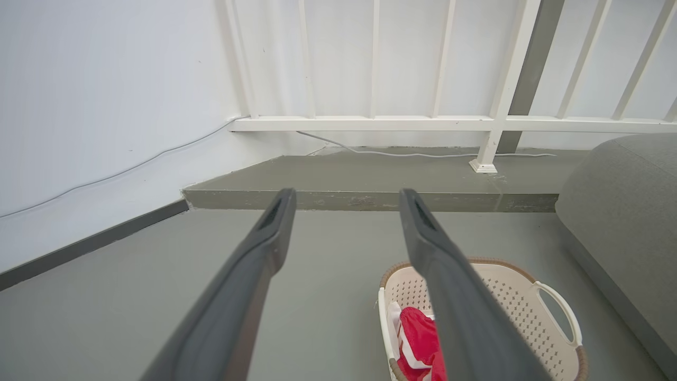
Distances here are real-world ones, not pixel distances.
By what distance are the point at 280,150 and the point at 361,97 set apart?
377 millimetres

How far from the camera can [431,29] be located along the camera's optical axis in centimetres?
76.6

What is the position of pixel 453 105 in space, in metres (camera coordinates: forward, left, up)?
(1.039, -0.463, 0.309)

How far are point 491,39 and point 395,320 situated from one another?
0.979 m

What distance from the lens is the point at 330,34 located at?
0.812 metres

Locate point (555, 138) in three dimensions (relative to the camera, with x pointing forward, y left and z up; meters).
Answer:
(1.021, -0.873, 0.175)

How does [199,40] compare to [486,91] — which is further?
[486,91]

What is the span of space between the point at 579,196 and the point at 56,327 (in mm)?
1228

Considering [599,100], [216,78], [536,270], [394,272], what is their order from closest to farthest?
[394,272] < [536,270] < [216,78] < [599,100]

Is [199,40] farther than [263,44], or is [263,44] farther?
[263,44]

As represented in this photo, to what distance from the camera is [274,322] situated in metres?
0.552

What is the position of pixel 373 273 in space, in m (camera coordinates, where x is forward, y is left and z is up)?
(0.647, -0.087, -0.230)

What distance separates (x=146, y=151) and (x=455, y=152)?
1.052 metres

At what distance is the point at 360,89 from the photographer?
877 mm

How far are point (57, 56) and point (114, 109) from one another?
0.496 ft

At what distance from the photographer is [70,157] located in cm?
62.9

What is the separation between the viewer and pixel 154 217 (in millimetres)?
824

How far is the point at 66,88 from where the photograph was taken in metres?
0.571

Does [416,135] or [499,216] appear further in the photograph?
[416,135]

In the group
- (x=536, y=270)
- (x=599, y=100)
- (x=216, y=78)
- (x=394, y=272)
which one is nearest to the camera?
(x=394, y=272)

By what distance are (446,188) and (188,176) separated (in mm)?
835

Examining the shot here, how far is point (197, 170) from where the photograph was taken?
2.798 feet

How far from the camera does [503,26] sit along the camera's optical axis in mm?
878
